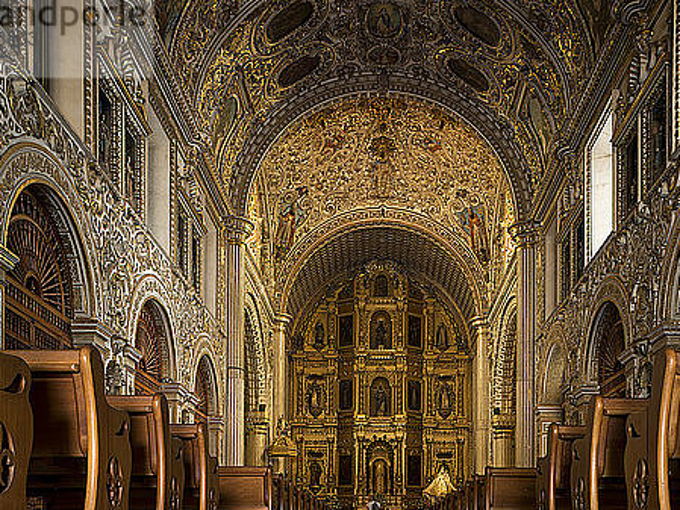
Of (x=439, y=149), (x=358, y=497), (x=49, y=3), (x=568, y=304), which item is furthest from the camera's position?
(x=358, y=497)

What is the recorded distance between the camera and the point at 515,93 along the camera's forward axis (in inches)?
792

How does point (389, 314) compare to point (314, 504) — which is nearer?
point (314, 504)

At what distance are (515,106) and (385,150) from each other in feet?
25.7

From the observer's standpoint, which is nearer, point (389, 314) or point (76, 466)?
point (76, 466)

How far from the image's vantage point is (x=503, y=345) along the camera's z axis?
28346mm

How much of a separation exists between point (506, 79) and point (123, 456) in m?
15.3

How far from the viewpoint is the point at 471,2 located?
1826cm

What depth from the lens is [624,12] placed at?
13.0 meters

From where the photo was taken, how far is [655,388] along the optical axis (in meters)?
5.45

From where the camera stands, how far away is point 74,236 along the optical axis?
1115 centimetres

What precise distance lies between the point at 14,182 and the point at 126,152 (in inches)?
194

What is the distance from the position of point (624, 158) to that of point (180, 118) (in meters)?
6.91

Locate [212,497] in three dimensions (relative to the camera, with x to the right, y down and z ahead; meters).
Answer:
(-1.20, 2.29, 9.72)

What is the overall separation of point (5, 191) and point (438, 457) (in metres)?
29.5

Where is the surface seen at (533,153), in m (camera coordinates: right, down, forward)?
(3.94, -2.06, 20.67)

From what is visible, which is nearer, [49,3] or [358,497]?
[49,3]

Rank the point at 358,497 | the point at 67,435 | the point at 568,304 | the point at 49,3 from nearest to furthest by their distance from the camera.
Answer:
the point at 67,435
the point at 49,3
the point at 568,304
the point at 358,497

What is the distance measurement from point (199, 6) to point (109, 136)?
419 cm

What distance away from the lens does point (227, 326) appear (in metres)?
21.3

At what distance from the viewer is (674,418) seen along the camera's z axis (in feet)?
17.5

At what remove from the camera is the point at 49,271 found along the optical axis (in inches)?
434

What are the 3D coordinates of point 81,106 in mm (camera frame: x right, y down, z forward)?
(-2871, -1647, 11501)
